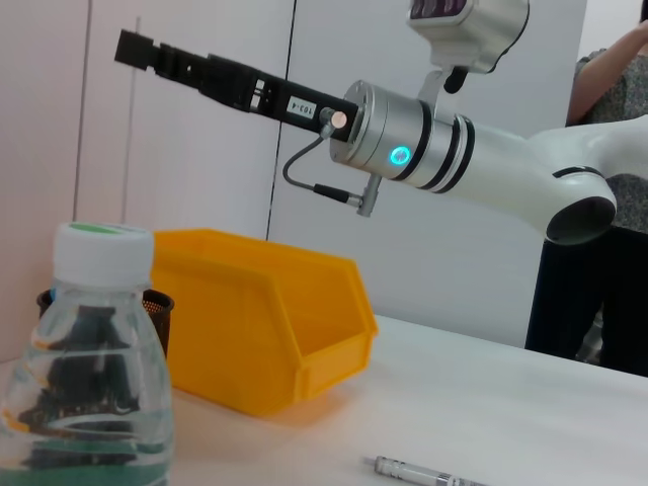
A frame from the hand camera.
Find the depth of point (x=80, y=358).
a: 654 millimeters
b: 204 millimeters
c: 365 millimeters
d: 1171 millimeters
b
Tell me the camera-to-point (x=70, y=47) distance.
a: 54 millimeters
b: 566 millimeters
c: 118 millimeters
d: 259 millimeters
b
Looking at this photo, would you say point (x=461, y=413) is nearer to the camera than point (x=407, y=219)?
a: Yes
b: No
a
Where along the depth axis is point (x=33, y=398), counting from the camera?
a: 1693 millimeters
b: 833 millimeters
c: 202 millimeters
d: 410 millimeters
c
